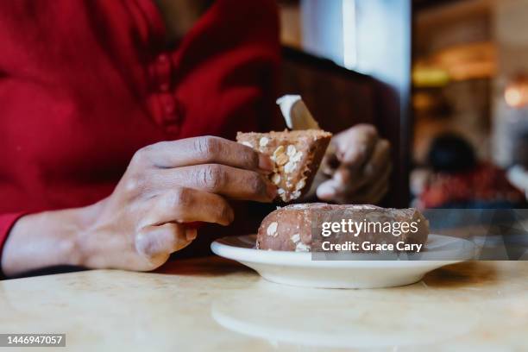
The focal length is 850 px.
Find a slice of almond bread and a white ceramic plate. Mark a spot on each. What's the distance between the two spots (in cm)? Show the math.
Slice of almond bread: at (291, 157), depth ~ 61.3 cm
White ceramic plate: at (342, 268), depth ~ 53.5 cm
Difference across the image ~ 7.8 cm
Depth difference = 61.3 - 53.5 = 7.8 cm
Distance = sqrt(difference across the image**2 + depth difference**2) = sqrt(7.8**2 + 7.8**2) = 11.0 cm
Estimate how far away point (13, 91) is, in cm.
72.6
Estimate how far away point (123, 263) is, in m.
0.642
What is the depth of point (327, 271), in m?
0.542
